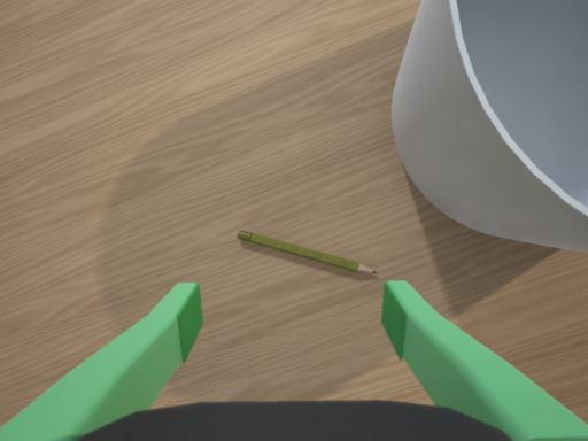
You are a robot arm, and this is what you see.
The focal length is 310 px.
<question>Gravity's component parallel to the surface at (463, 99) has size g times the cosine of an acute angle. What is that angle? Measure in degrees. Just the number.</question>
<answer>1</answer>
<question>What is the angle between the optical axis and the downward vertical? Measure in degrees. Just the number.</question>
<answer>6</answer>
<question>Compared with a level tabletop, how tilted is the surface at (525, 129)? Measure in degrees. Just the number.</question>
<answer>0</answer>
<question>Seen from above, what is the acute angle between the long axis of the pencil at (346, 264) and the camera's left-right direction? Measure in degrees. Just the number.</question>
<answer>15</answer>
